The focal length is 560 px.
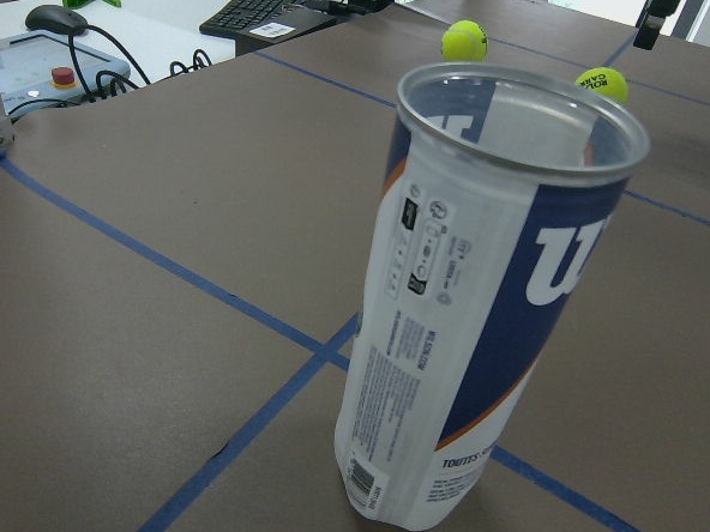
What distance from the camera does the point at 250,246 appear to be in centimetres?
44.3

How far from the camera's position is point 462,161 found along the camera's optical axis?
15.1cm

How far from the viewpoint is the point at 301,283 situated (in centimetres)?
41.7

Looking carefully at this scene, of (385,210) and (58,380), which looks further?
(58,380)

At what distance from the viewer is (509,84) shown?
0.650ft

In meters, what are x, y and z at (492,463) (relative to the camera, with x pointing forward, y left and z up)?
(0.318, -0.079, -0.113)

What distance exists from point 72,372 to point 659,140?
2.358ft

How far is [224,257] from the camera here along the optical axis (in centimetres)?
42.8

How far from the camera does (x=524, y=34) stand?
3.393ft

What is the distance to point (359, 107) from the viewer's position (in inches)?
26.75

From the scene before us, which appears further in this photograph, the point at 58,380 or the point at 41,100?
the point at 41,100

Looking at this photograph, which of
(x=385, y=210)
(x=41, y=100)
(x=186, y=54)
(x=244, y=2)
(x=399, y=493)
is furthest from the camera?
(x=244, y=2)

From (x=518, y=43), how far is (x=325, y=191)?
0.640 meters

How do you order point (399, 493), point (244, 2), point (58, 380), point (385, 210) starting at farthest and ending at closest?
point (244, 2)
point (58, 380)
point (399, 493)
point (385, 210)

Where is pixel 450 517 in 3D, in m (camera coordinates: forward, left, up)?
(0.289, -0.050, -0.131)

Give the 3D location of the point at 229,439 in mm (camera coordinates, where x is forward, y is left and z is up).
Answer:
(307, 70, -96)

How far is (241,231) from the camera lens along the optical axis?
0.455m

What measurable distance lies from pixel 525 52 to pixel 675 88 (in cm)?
24.3

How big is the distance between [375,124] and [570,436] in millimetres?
424

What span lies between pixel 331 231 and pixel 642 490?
287 mm

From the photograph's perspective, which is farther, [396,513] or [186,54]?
[186,54]

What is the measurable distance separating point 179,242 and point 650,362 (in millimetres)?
362

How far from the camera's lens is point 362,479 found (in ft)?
0.841
